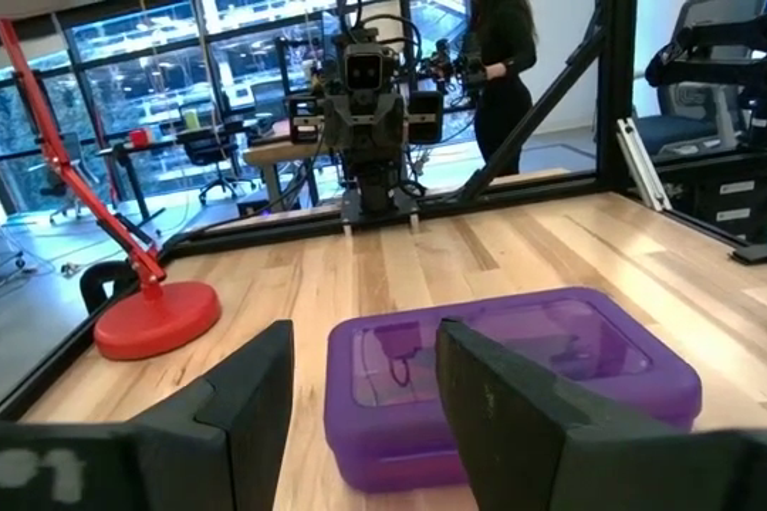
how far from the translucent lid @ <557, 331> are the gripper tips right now Approximately 10.5 in
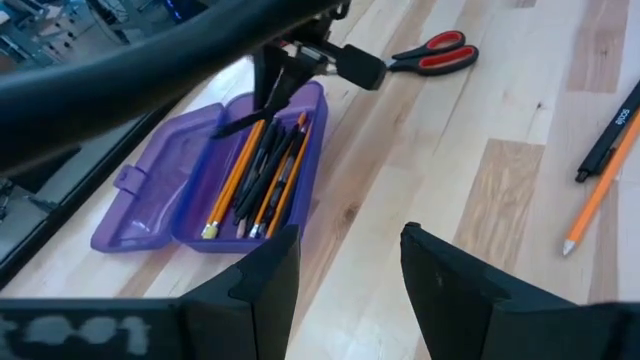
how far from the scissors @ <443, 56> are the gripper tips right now Approximately 13.9 in
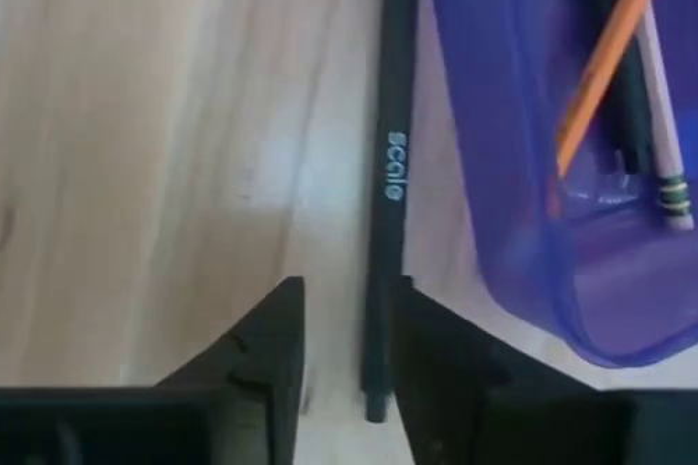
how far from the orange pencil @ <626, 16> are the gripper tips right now Approximately 4.6 in
